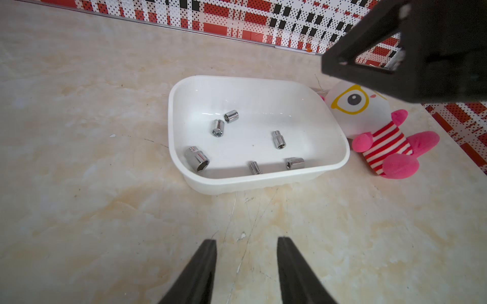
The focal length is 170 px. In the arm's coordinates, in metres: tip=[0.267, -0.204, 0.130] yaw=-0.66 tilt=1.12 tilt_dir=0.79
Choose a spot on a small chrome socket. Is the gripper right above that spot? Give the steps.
Small chrome socket: pixel (196, 158)
Going straight down, the gripper lands at: (219, 265)
Gap right in the image ≈ -0.042 m
Gap up in the image ≈ 0.112 m
Image right, in the arm's axes = (cos(yaw), sin(yaw)) = (cos(-0.66), sin(-0.66)) = (0.790, -0.613)
Image up, in the arm's axes = (-sin(yaw), cos(yaw)) = (0.613, 0.790)
Move = gap right × image right + gap up × image up = -0.042 × (0.790, -0.613) + 0.112 × (0.613, 0.790) = (0.035, 0.114) m
Target = tip + move = (0.267, -0.204) + (0.035, 0.114) = (0.302, -0.090) m
Length of the move = √(0.035² + 0.114²) = 0.119 m
Lined up (within 0.02 m)? 0.119 ≥ 0.02, so no
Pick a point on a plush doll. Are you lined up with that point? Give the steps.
Plush doll: pixel (359, 107)
Going straight down, the gripper lands at: (219, 265)
Gap right in the image ≈ 0.216 m
Gap up in the image ≈ 0.219 m
Image right, in the arm's axes = (cos(yaw), sin(yaw)) = (cos(-0.66), sin(-0.66)) = (0.790, -0.613)
Image up, in the arm's axes = (-sin(yaw), cos(yaw)) = (0.613, 0.790)
Move = gap right × image right + gap up × image up = 0.216 × (0.790, -0.613) + 0.219 × (0.613, 0.790) = (0.305, 0.041) m
Target = tip + move = (0.267, -0.204) + (0.305, 0.041) = (0.572, -0.163) m
Length of the move = √(0.305² + 0.041²) = 0.308 m
Lined up (within 0.02 m)? 0.308 ≥ 0.02, so no
